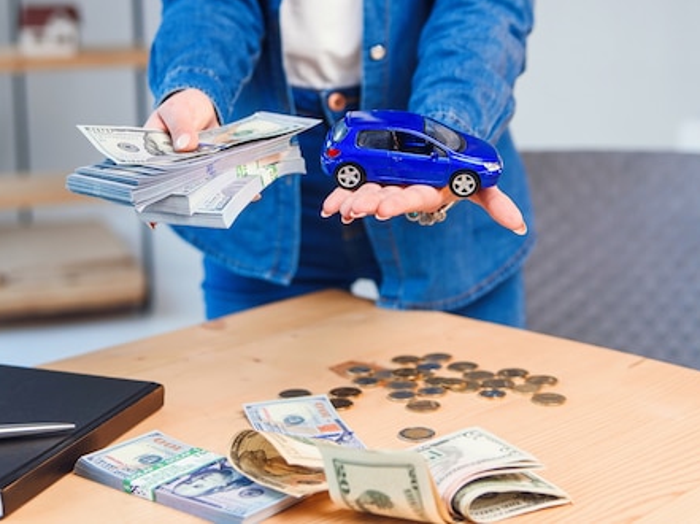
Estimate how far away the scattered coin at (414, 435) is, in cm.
103.0
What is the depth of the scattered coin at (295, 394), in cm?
113.4
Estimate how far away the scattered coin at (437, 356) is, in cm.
123.1
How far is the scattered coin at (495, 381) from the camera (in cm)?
115.3
